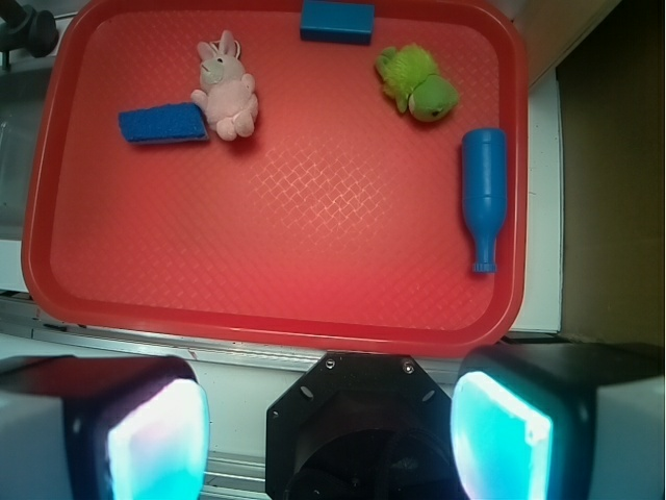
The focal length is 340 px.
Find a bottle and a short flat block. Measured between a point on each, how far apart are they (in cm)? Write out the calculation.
Bottle: pixel (483, 193), depth ≈ 25.2 cm
Short flat block: pixel (336, 22), depth ≈ 28.2 cm
Difference in the image plane ≈ 18.5 cm
Depth difference = 28.2 - 25.2 = 3.0 cm
Total distance = √(difference in the image plane² + depth difference²) = √(18.5² + 3.0²) = 18.7 cm
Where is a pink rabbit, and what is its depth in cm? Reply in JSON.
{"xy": [226, 90], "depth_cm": 26.5}
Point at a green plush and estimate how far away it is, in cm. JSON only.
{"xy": [416, 90], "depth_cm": 26.4}
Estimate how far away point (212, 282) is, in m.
0.281
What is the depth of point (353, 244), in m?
0.280
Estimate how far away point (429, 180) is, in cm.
28.2
